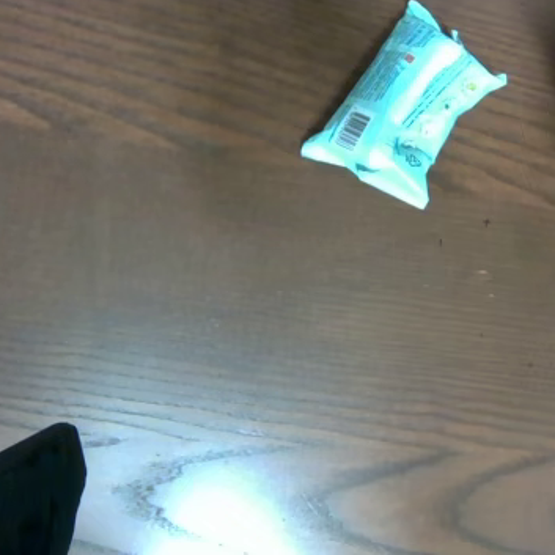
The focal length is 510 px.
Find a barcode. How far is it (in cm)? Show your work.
Position in the image: (359, 120)
Endpoints: (344, 146), (361, 112)
Apparent span = √((361 − 344)² + (146 − 112)²) = 38 px
Actual span ≈ 2.2 cm
Depth = focal length × actual span / apparent span = 510 × 2.2 / 38 = 29.5 cm
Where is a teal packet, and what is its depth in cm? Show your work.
Position in the image: (425, 82)
Endpoints: (361, 179), (462, 44)
Apparent span = √((462 − 361)² + (179 − 44)²) = 169 px
Actual span ≈ 10.6 cm
Depth = focal length × actual span / apparent span = 510 × 10.6 / 169 = 32.0 cm
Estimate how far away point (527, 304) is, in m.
0.370
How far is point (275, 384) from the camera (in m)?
0.331
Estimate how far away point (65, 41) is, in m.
0.306
